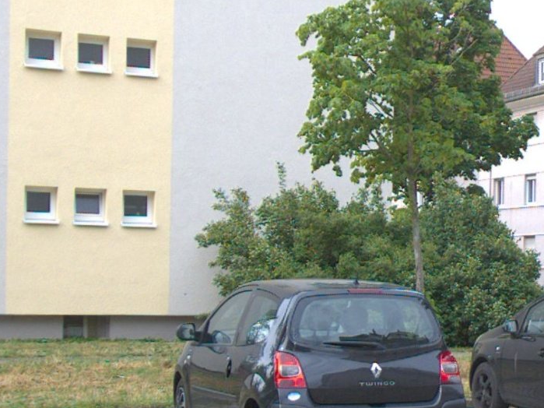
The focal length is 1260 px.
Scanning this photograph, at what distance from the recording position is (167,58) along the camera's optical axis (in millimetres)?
25188

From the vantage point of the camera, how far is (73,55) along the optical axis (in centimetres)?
2464

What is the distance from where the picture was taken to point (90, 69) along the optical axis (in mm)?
25017

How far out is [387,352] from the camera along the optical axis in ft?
30.3

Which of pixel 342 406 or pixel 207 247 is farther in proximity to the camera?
pixel 207 247

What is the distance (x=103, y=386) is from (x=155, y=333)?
9.71 m

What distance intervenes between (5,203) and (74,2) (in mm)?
3831

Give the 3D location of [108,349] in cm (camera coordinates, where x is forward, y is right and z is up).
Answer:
(2218, -278, -241)

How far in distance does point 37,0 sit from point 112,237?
14.4 ft

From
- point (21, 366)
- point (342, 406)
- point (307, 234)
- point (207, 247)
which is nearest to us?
point (342, 406)

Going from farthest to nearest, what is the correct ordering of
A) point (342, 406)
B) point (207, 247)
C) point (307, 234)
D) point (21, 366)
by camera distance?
point (207, 247) → point (307, 234) → point (21, 366) → point (342, 406)

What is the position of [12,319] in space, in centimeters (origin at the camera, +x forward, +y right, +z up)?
(2434, -480, -207)

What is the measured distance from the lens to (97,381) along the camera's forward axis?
15.9 metres

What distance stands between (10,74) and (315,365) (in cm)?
1634

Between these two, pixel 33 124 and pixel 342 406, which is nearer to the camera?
pixel 342 406

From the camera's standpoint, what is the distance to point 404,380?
927cm

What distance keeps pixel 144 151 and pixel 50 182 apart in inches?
72.9

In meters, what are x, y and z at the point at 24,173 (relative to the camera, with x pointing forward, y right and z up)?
(24.27, -4.52, 0.52)

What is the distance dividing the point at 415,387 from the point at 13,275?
628 inches

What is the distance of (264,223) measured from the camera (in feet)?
79.0

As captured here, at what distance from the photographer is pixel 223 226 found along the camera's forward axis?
78.3ft

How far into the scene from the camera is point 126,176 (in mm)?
24847

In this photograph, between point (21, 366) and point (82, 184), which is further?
point (82, 184)
